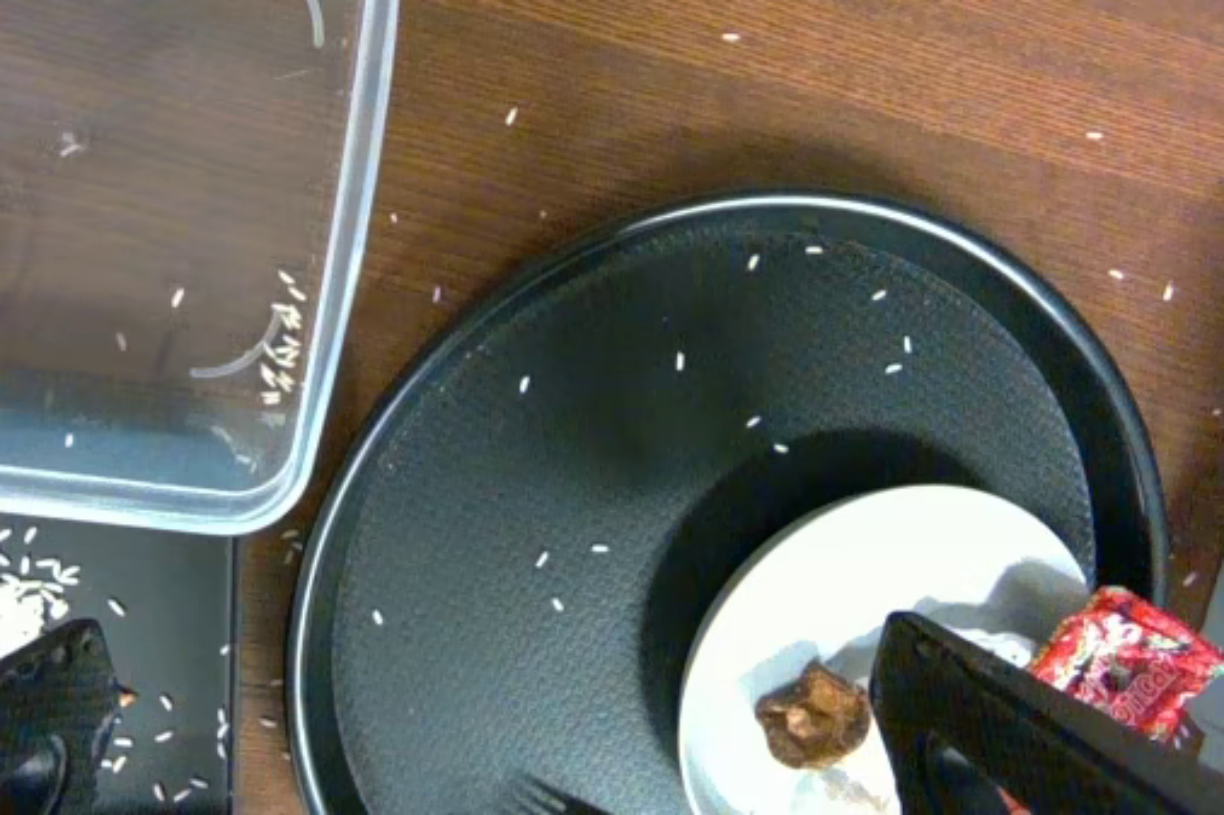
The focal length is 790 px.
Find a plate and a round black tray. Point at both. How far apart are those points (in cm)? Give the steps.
Plate: pixel (876, 557), depth: about 32.3 cm
Round black tray: pixel (564, 441), depth: about 29.8 cm
Offset across the image: about 14.1 cm
Depth offset = 32.3 - 29.8 = 2.5 cm
Distance = sqrt(offset across the image^2 + depth offset^2) = sqrt(14.1^2 + 2.5^2) = 14.3 cm
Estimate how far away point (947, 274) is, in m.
0.307
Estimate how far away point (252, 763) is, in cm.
30.0
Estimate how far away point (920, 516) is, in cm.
32.1
